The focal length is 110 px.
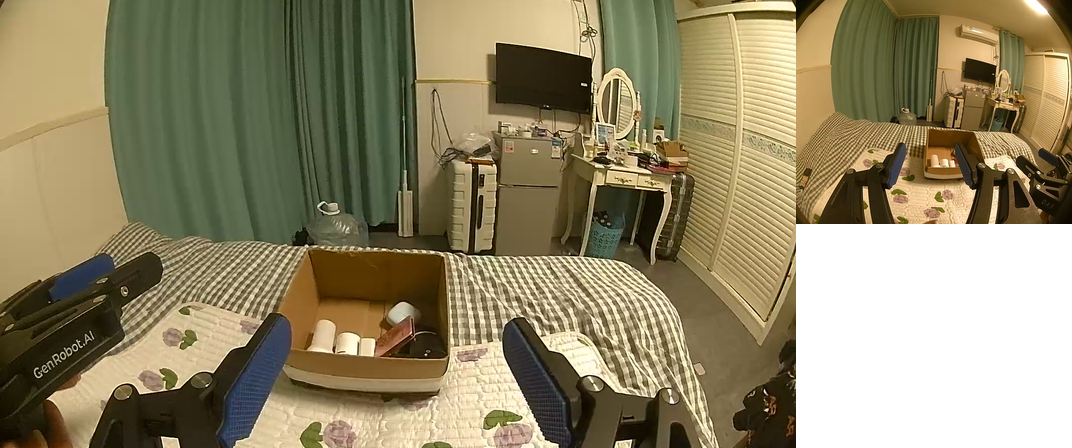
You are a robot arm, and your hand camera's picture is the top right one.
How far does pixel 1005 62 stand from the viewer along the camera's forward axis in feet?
5.567

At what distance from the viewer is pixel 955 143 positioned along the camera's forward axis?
504 mm

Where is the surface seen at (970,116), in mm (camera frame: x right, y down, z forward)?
(752, -28, 1890)

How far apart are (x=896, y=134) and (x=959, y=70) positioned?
75.30 inches

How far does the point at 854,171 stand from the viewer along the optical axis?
0.064 metres

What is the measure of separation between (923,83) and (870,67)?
1.198 metres

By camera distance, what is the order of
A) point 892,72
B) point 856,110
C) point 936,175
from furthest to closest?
point 892,72 > point 856,110 > point 936,175

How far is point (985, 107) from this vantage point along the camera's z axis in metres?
2.087

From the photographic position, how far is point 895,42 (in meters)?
1.723

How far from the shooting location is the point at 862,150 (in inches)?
16.00

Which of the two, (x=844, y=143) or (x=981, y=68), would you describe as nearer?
(x=844, y=143)

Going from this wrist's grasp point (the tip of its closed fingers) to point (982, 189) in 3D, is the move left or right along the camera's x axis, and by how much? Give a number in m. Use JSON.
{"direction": "right", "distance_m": 0.036}

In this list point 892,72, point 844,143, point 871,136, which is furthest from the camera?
point 892,72

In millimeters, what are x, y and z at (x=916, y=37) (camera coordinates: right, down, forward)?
(-289, -1704, 1754)

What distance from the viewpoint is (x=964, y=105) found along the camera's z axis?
180.8cm

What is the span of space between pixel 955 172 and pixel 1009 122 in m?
2.506

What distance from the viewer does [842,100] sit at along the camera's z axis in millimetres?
810

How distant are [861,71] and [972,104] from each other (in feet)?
5.964

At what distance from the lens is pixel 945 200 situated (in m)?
0.289

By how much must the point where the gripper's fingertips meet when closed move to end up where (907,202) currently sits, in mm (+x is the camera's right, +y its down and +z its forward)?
(-72, 238, 128)

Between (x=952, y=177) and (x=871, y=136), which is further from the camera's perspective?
(x=871, y=136)

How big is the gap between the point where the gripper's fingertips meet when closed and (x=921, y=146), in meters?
0.381

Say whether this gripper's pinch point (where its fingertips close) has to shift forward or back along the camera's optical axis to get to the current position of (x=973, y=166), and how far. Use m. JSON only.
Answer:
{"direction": "back", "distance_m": 0.052}

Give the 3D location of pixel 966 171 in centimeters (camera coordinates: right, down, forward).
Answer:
(3.2, 4.8, 8.2)

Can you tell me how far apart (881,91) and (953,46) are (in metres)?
1.644

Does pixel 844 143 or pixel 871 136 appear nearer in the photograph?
pixel 844 143

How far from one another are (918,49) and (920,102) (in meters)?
1.152
